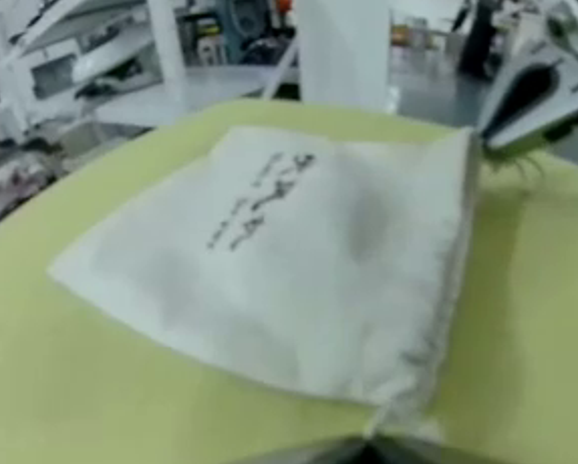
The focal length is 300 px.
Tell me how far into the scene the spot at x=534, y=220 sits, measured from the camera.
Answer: 207 millimetres
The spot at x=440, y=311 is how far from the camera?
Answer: 137 millimetres
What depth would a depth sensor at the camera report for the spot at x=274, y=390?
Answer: 131 millimetres
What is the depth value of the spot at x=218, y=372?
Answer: 143 millimetres
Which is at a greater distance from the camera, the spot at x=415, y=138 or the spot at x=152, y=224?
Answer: The spot at x=415, y=138
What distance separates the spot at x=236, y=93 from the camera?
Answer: 935 millimetres
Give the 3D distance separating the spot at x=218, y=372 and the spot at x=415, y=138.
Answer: 344 millimetres
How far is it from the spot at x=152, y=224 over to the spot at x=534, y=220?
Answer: 317 millimetres
